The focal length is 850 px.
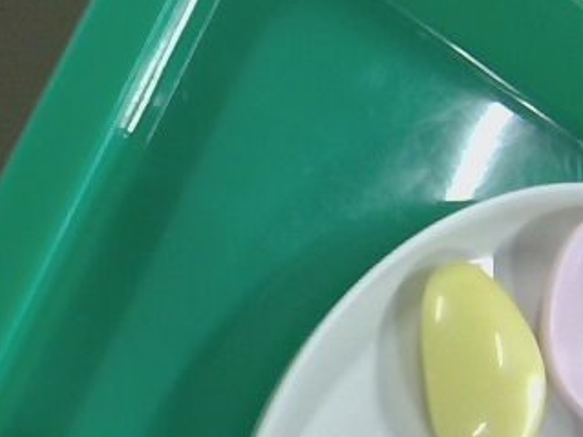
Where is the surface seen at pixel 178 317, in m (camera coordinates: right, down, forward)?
(-0.025, 0.022, 0.186)

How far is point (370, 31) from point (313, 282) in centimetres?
6.2

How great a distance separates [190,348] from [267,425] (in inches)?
0.97

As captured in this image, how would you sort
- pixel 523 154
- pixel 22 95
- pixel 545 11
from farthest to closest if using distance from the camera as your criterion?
pixel 523 154 > pixel 545 11 > pixel 22 95

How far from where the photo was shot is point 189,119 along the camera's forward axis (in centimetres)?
19.0

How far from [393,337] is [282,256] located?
1.25 inches

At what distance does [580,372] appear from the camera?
20.7 centimetres

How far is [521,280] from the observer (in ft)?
0.69

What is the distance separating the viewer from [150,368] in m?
0.18

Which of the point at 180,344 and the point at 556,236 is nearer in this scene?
the point at 180,344

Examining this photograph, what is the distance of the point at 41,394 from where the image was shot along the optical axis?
172 millimetres

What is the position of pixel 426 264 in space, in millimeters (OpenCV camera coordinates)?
(31, 11, 199)

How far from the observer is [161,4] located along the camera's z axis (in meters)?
0.16

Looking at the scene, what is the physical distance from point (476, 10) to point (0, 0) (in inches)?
4.24

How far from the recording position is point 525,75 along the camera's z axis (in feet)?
0.72

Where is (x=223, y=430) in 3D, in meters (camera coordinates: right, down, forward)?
(-0.015, 0.048, 0.188)

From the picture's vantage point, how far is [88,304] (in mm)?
178

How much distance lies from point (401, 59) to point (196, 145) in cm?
5.7

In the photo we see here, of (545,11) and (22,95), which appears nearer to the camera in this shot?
(22,95)

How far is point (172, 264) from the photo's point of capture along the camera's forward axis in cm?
18.6

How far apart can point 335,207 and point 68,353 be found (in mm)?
71

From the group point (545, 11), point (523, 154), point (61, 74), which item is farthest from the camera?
point (523, 154)
